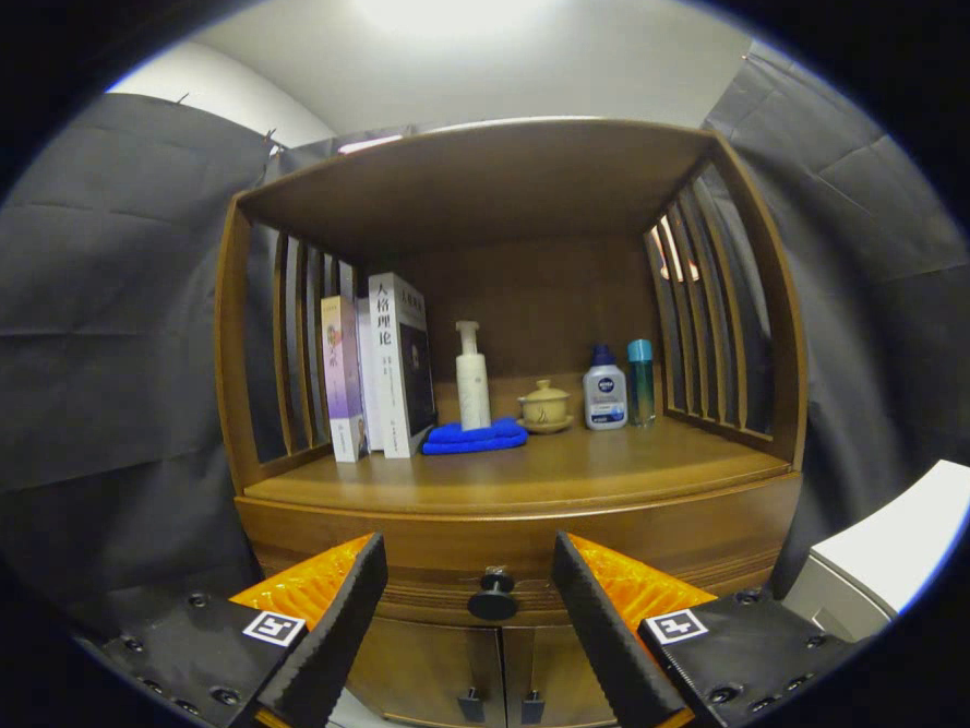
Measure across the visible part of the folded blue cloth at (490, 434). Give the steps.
Real size ≈ 13.0 cm
Opposite edges: (426, 441), (527, 431)
Apparent size = sqrt((527 - 426)^2 + (441 - 431)^2) = 101 px
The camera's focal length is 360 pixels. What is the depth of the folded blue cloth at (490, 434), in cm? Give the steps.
Depth = focal length * real size / apparent size = 360 * 13.0 / 101 = 46.3 cm
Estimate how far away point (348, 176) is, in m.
0.31
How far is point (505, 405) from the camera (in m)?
0.61
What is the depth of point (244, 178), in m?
0.90
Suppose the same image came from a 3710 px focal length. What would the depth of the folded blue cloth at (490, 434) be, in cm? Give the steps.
Depth = focal length * real size / apparent size = 3710 * 13.0 / 101 = 477.5 cm
